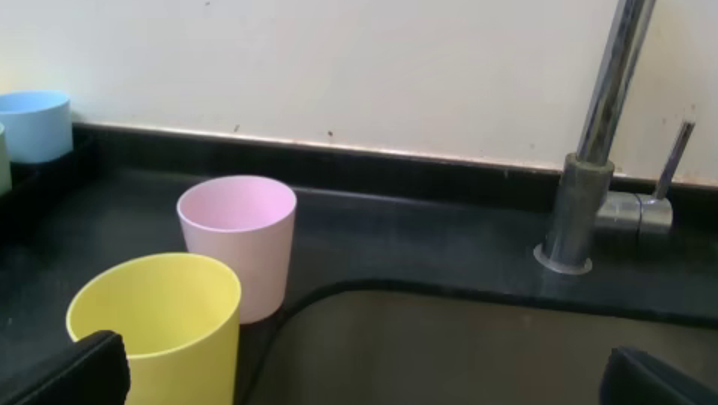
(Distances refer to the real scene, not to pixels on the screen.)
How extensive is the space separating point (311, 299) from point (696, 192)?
1.286 feet

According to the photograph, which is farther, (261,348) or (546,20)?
(546,20)

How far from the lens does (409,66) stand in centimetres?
47.5

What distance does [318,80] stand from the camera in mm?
493

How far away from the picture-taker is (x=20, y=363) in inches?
11.70

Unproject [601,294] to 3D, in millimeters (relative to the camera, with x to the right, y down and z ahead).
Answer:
(190, 72, 380)

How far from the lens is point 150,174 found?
1.742 ft

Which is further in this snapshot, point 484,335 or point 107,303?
point 484,335

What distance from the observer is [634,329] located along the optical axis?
36.1 centimetres

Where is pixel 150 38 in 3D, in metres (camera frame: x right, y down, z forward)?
(-0.209, -0.165, 0.495)

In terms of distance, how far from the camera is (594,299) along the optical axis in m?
0.373

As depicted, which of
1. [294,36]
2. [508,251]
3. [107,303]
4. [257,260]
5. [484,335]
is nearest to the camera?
[107,303]

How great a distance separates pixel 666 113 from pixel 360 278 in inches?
13.39

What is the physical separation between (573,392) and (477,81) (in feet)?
0.949

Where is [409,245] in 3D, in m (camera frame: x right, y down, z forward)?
(0.045, 0.037, 0.431)

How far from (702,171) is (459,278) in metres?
0.299

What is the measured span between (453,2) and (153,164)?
0.350 metres

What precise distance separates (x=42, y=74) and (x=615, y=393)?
0.608 m

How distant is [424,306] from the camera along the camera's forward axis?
1.205ft

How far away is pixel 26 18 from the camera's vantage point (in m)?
0.503

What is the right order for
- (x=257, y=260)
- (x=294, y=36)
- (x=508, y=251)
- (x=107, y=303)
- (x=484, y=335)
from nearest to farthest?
(x=107, y=303)
(x=257, y=260)
(x=484, y=335)
(x=508, y=251)
(x=294, y=36)

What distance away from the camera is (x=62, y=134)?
478 mm

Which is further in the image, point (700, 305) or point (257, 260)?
point (700, 305)
